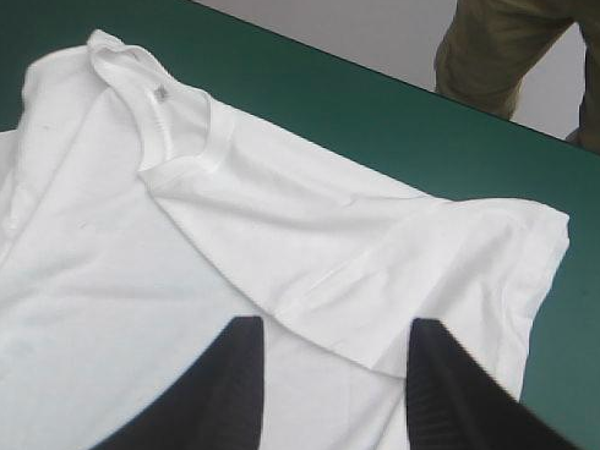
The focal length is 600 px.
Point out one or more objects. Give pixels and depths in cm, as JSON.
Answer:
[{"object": "T-shirt", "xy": [184, 253], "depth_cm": 52.8}]

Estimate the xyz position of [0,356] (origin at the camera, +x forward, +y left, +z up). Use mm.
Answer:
(493, 233, -102)

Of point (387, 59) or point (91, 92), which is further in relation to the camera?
point (387, 59)

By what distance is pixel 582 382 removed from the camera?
45.2 cm

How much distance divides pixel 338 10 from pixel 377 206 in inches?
43.89

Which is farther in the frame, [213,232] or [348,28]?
[348,28]

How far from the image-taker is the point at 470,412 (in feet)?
0.276

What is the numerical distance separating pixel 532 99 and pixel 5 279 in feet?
3.716

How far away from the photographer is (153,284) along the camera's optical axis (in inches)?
20.31

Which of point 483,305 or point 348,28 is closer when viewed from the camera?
point 483,305

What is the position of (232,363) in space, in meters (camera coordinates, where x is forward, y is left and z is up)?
(0.098, 0.011, -0.022)

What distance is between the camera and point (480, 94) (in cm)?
94.7

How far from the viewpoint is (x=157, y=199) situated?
1.817 feet

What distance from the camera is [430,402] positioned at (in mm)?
100

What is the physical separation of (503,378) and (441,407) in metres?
0.395

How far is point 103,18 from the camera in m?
0.676

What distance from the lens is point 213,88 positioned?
616 mm

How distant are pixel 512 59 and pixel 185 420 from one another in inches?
33.76
